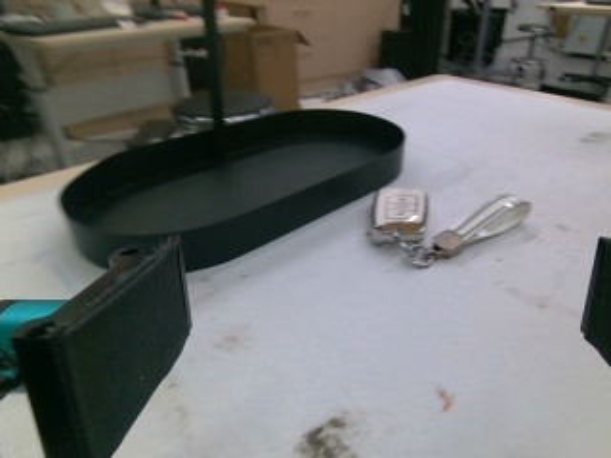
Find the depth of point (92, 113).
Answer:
Approx. 68.8 inches
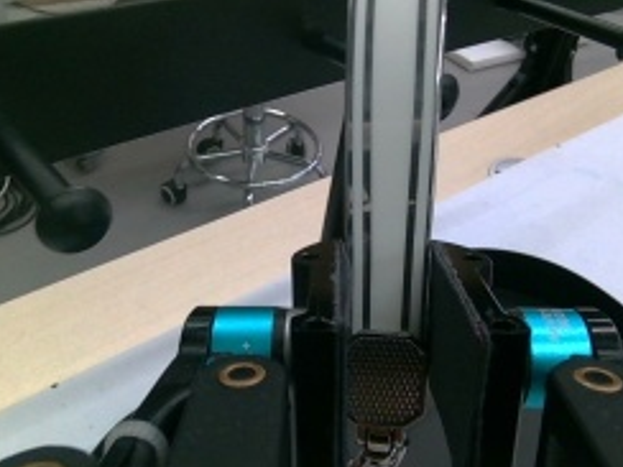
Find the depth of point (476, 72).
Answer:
Approx. 82.9 inches
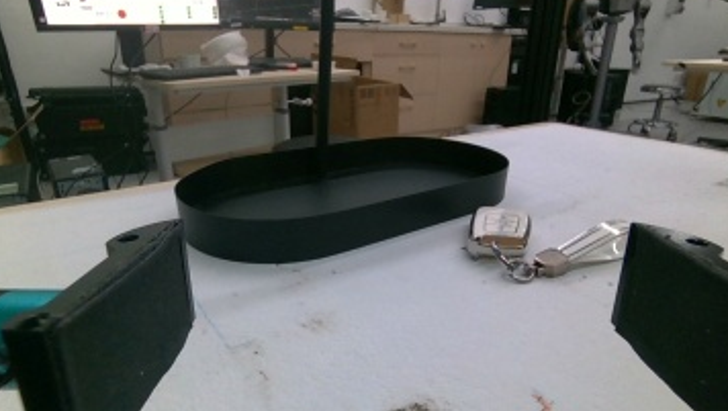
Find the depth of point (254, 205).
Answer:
Approx. 14.5 inches
